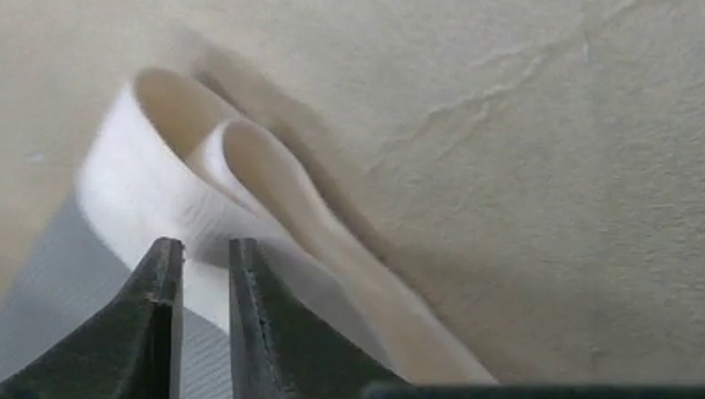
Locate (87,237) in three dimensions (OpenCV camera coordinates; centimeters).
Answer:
(-6.9, 1.0, 19.2)

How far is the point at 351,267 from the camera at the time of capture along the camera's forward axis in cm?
15.8

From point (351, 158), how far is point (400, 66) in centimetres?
2.1

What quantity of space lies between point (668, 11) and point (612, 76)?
0.012 meters

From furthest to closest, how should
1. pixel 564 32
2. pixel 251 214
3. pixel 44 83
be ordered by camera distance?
pixel 44 83 → pixel 251 214 → pixel 564 32

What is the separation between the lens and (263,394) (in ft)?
0.246

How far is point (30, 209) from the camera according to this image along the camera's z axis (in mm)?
200

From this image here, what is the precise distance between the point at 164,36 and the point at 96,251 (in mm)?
63

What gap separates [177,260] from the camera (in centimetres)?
12.8

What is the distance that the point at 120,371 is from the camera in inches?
3.12

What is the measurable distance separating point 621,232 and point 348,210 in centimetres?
5.0

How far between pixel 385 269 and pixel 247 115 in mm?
42

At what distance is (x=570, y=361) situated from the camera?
14.7cm

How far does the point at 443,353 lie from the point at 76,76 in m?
0.106

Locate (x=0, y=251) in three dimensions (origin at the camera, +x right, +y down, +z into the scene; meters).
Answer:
(-0.103, 0.016, 0.212)

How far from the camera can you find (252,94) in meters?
0.158

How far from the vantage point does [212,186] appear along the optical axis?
15.1 centimetres

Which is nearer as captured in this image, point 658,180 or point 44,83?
point 658,180

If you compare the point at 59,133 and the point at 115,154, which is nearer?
the point at 115,154

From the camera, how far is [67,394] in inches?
2.82

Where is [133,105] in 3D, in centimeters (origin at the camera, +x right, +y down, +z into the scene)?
(-4.5, -1.9, 15.2)

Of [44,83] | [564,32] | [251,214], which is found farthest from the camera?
[44,83]

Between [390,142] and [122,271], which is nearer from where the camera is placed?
[390,142]
